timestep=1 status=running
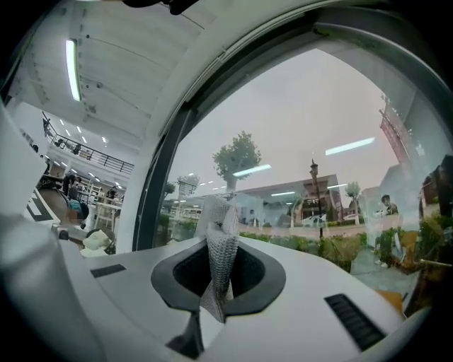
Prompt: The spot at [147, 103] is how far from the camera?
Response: 4.3 ft

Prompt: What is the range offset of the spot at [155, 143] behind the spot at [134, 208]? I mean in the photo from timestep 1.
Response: 1.2 ft

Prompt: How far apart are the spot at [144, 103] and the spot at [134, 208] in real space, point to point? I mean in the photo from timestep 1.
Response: 5.5 ft

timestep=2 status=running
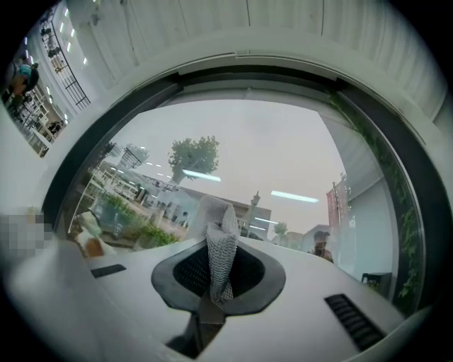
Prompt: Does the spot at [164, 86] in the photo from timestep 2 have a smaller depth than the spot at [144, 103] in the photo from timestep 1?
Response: yes

